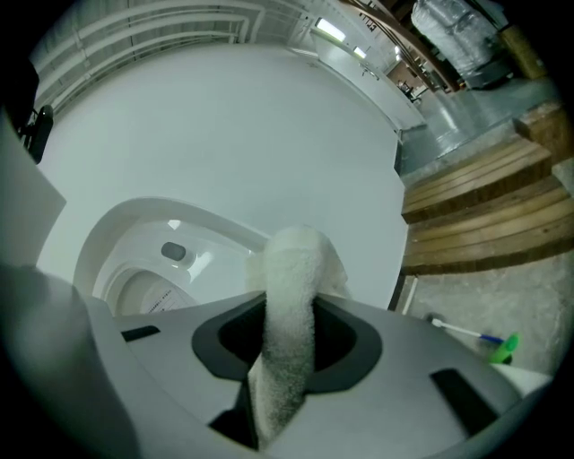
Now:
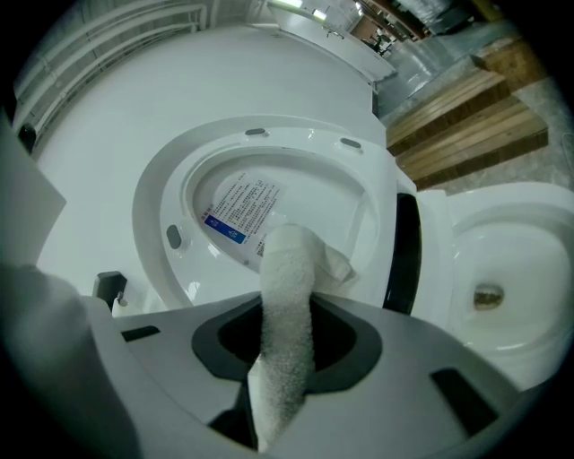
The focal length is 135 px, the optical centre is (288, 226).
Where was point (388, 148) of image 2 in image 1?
[404, 214]
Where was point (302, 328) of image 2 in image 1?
on the gripper
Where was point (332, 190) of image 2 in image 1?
hidden
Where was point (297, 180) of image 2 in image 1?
hidden
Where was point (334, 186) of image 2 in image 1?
hidden
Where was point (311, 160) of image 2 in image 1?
hidden
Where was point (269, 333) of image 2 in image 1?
on the gripper
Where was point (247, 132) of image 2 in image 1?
[163, 247]
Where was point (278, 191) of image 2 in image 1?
hidden
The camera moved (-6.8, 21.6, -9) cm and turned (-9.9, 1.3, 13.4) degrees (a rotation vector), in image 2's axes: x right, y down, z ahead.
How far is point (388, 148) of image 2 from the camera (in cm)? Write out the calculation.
In image 1: (404, 214)
Lens distortion: too large to triangulate
Depth by eye ≈ 79.7 cm
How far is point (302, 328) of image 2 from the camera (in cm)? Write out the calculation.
In image 1: it moves with the camera, so can't triangulate
Depth by eye ≈ 8.0 cm
